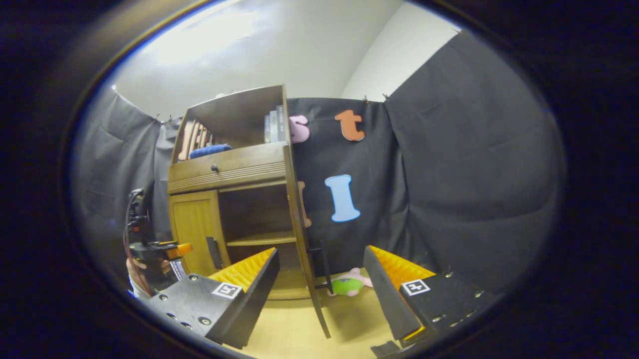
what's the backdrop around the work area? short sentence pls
The area is enclosed by black fabric curtains.

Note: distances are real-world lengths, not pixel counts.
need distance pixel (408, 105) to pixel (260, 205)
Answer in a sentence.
Measured point to point, pixel (408, 105) and pixel (260, 205) are 49.7 in apart.

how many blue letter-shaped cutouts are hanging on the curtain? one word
One

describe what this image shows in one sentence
A fisheye gripper-camera view of a wooden cabinet with open shelves, in front of dark curtains with colourful letter-like cutouts on them.

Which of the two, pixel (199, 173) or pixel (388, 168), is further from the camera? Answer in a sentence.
Given pixel (199, 173) and pixel (388, 168), the farther one from the lens is pixel (388, 168).

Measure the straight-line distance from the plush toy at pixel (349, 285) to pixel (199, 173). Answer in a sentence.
The distance of the plush toy at pixel (349, 285) from pixel (199, 173) is about 30.3 in.

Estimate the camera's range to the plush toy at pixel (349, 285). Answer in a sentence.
Looking through the camera, the plush toy at pixel (349, 285) is about 20.4 in away.

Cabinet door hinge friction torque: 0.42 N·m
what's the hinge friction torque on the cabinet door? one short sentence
The cabinet door hinge friction torque is 0.42 N·m.

